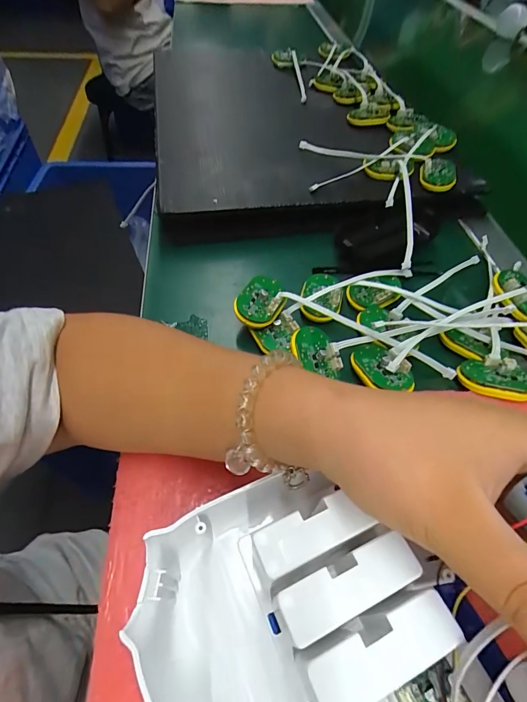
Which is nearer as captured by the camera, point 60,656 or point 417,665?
point 417,665

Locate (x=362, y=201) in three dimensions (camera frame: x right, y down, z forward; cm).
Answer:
(10.1, -15.3, 37.8)

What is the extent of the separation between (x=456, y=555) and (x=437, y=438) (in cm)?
3.6

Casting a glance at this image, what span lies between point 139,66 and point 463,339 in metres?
1.179

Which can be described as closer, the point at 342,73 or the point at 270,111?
the point at 342,73

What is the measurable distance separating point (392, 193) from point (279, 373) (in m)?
0.298

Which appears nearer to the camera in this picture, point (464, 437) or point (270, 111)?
point (464, 437)

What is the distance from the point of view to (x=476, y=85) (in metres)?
0.919

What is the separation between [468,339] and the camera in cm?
29.8

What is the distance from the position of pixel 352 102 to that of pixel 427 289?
0.328 m

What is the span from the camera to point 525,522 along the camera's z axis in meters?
0.118

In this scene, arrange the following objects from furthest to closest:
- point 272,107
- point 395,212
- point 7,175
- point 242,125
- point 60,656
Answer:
point 7,175
point 242,125
point 272,107
point 395,212
point 60,656

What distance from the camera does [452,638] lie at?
0.138 metres

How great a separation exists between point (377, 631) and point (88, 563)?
0.316 m

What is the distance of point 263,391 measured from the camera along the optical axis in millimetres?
167

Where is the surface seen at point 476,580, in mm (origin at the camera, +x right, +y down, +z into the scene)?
(65, 70, 113)

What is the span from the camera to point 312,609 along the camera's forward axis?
0.143 meters

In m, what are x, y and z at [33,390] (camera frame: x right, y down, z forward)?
(-0.126, 0.022, 0.202)

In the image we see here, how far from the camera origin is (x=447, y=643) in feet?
0.449

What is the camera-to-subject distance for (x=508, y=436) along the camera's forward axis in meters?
0.127

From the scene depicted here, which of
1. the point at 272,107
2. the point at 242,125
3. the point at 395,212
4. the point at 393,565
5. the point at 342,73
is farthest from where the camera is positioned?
the point at 242,125

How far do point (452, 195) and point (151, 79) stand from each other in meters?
0.961

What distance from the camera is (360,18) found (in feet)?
4.570
